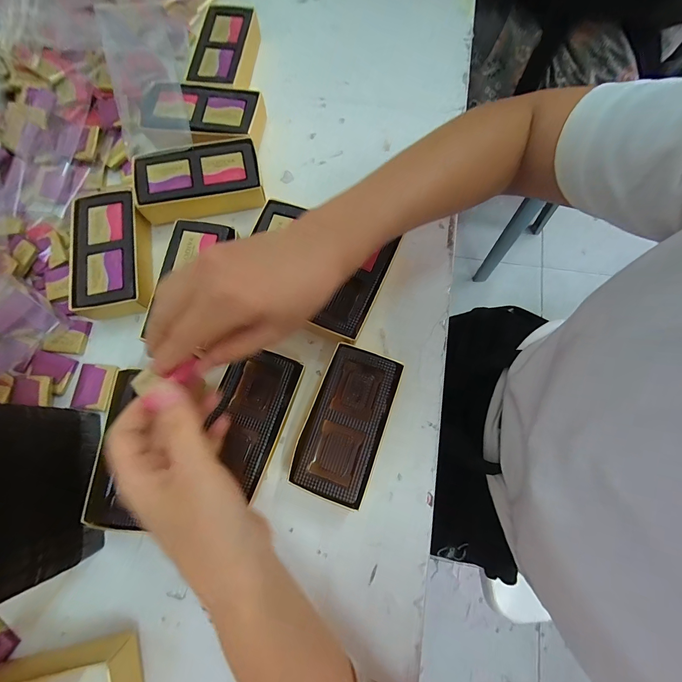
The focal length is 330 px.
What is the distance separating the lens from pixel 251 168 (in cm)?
31.9

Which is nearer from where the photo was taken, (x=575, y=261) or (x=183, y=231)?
(x=183, y=231)

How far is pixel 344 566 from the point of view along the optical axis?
0.258m

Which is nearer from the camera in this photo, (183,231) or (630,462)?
(630,462)

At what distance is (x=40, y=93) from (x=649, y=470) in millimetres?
620

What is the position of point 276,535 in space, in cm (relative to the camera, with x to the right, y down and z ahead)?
(-5.1, 15.3, 26.1)

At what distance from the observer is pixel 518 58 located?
53.5 centimetres

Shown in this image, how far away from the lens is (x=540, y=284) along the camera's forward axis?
108.8 cm

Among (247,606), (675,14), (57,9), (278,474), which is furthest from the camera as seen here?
(675,14)

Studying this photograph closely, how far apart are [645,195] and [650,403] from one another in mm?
129

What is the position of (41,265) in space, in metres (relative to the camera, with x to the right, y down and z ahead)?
(-0.285, -0.071, 0.317)

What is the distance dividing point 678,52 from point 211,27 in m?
0.687

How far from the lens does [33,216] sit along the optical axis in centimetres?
33.9

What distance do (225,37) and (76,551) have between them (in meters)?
0.501

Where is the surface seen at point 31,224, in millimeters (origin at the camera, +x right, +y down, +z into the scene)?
(-312, -117, 336)

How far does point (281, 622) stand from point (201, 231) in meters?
0.284

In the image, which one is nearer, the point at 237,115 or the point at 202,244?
the point at 202,244

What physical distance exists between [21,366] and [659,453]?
1.599 ft

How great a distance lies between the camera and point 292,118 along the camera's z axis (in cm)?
37.2

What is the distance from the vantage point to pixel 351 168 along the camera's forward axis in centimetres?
35.1

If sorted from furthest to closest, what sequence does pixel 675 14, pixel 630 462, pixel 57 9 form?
pixel 675 14 → pixel 57 9 → pixel 630 462

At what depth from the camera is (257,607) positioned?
6.19 inches

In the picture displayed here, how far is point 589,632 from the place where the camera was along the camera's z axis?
0.655 feet
